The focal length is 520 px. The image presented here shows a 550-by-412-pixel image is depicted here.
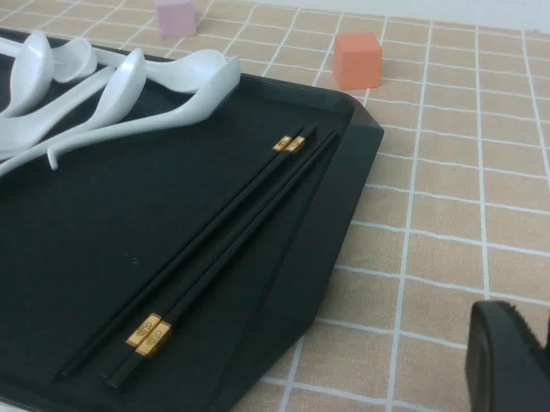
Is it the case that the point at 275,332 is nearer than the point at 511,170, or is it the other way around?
the point at 275,332

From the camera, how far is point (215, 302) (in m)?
0.270

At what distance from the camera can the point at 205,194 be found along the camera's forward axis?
32.9 centimetres

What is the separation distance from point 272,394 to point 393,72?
31.5 cm

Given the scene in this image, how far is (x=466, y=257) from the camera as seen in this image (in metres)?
0.293

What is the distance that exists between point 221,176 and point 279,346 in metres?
0.138

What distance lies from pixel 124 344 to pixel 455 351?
159 millimetres

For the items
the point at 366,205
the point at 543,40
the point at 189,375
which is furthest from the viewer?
the point at 543,40

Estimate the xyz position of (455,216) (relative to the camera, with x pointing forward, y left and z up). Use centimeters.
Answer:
(31.9, -11.3, -0.7)

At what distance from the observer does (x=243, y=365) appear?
23.6 cm

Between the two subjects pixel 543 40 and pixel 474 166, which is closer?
pixel 474 166

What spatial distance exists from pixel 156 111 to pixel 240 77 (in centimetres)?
7.3

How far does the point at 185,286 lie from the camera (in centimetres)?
27.6

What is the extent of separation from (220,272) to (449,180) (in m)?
0.168

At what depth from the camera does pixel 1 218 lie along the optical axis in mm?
313

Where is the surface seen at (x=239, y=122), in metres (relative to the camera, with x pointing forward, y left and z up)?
(0.387, 0.026, 0.062)

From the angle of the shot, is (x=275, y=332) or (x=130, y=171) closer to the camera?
(x=275, y=332)

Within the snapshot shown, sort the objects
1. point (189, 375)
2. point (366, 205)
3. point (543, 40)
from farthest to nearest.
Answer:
point (543, 40), point (366, 205), point (189, 375)

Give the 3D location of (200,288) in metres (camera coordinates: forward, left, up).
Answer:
(0.274, 0.039, -0.043)

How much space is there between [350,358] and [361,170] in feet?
0.411

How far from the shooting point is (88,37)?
49.9cm

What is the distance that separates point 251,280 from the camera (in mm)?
280

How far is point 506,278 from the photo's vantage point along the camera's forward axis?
0.282 metres
